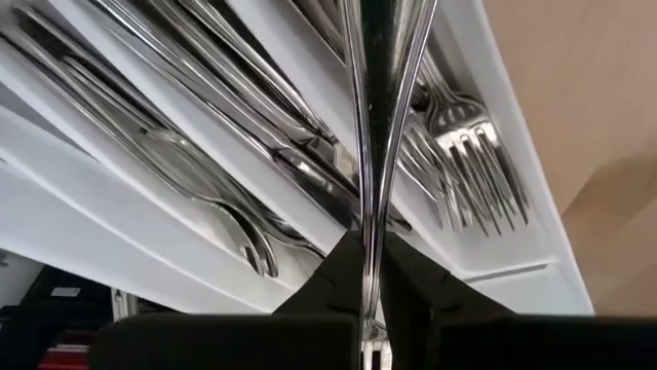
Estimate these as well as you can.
foreground pick, pixel (x=538, y=38) vs pixel (x=184, y=242)	Pixel (x=538, y=38).
foreground pick, pixel (x=596, y=72) vs pixel (x=246, y=293)	Pixel (x=596, y=72).
foreground pick, pixel (x=243, y=299) vs pixel (x=272, y=169)	Pixel (x=272, y=169).
lens-to-pixel (x=86, y=120) distance	0.169 m.
pixel (x=86, y=120) ↔ pixel (x=596, y=72) distance	0.245 m.
